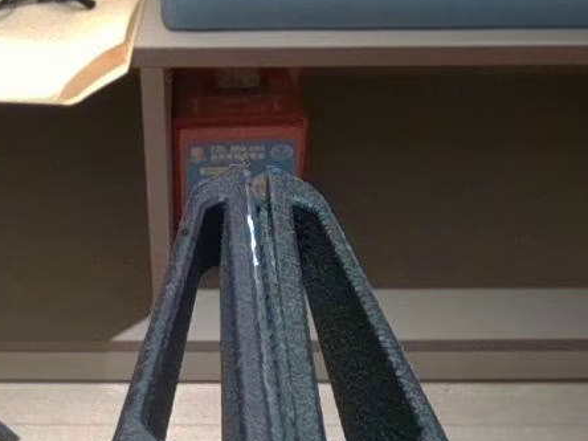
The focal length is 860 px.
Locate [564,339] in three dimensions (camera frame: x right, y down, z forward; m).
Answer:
(0.282, 0.126, 0.953)

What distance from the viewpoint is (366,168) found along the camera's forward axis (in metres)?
1.124

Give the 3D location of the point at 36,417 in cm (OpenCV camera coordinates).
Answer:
(-27.9, 21.4, 90.7)

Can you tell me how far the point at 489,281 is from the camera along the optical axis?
1003 millimetres

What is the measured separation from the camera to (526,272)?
101.7 centimetres

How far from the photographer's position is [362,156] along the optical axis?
3.741 feet

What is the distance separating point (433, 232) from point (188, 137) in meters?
0.336

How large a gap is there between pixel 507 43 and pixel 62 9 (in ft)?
1.187

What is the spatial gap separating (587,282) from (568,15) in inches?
15.26

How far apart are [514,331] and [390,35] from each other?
0.395 meters

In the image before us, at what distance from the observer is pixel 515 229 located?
1.065m

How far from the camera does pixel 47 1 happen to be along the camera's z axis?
0.716 meters

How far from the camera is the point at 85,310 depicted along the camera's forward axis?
0.928 meters

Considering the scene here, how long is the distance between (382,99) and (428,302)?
0.360 meters

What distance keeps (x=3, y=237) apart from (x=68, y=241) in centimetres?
7.8

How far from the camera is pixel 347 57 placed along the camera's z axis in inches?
27.73

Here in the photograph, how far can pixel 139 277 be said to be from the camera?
95.7 cm

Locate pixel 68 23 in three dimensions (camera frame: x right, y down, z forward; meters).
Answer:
(-0.184, -0.161, 0.688)
